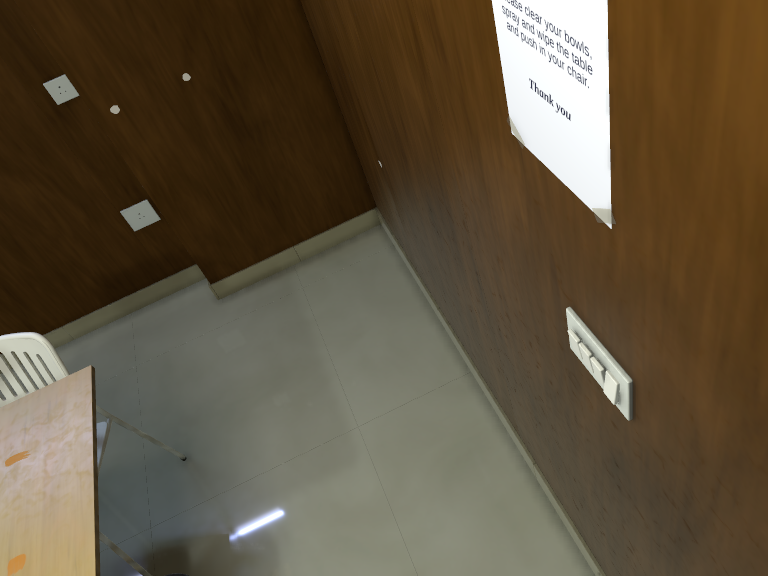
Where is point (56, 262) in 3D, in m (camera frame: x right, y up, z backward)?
(-1.416, 0.110, -2.788)

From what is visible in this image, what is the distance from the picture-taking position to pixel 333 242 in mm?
2979

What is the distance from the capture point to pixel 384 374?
2.417 m

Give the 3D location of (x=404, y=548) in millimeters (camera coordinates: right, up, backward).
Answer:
(62, -790, -1956)

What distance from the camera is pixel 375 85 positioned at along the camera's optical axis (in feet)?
5.393

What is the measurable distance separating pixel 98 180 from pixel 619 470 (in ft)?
7.561

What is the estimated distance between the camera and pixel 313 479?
2.201m

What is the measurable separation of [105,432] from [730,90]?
6.544 feet

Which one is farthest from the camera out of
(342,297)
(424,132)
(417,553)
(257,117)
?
(342,297)

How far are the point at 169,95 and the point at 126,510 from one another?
1.503 m

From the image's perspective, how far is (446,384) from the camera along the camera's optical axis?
2311 millimetres

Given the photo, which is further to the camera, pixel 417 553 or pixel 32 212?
pixel 32 212

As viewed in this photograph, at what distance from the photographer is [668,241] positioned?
603mm

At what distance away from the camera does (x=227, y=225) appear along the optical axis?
274.1 cm

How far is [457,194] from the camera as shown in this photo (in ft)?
4.356

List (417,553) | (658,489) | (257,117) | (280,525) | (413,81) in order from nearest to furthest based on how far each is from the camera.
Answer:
(658,489) → (413,81) → (417,553) → (280,525) → (257,117)

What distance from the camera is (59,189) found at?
2593 millimetres

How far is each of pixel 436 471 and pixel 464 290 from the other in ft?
2.231

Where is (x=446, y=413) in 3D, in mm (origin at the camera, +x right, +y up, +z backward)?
(216, -434, -2231)

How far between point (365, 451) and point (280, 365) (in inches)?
22.46

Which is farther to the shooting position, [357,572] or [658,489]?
[357,572]

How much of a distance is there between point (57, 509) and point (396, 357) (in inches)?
50.72

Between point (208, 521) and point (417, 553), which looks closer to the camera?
point (417, 553)
